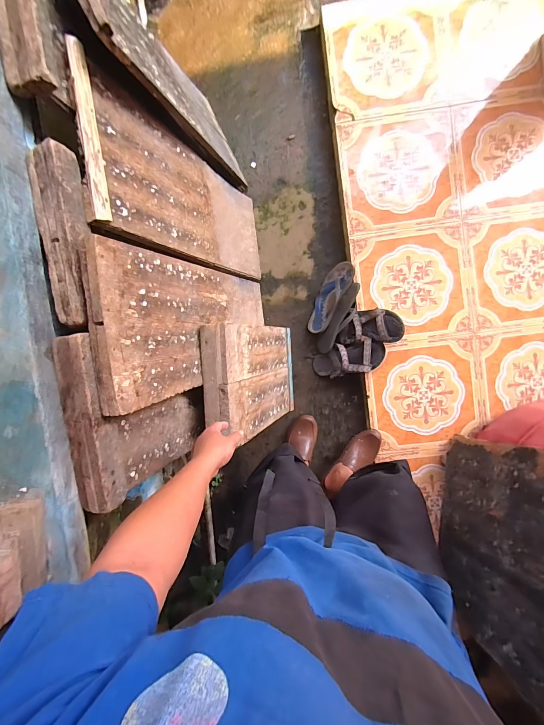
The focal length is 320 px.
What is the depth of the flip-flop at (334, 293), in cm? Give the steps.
Opposite edges: (349, 262), (309, 332)
Physical size ≈ 30.0 cm
Apparent size = √((349 − 309)² + (332 − 262)²) = 81 px
Depth = focal length × physical size ÷ apparent size = 320 × 30.0 ÷ 81 = 118.5 cm
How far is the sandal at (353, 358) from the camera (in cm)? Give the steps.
Opposite edges: (312, 366), (385, 350)
Physical size ≈ 27.4 cm
Apparent size = √((385 − 312)² + (366 − 350)²) = 75 px
Depth = focal length × physical size ÷ apparent size = 320 × 27.4 ÷ 75 = 116.9 cm
